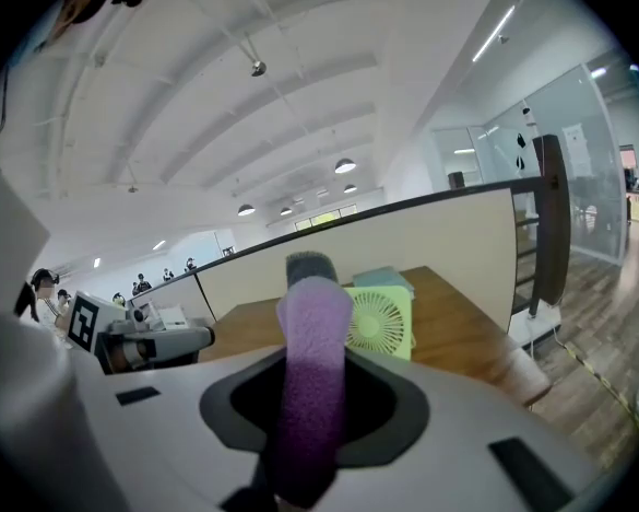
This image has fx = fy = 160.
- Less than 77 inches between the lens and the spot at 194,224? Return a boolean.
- False
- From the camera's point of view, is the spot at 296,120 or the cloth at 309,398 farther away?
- The spot at 296,120.
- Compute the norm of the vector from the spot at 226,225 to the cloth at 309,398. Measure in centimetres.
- 660 centimetres.
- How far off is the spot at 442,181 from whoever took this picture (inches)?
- 101 inches.
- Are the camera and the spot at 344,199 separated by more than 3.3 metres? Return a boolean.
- True
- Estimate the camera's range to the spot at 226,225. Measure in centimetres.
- 558 centimetres.
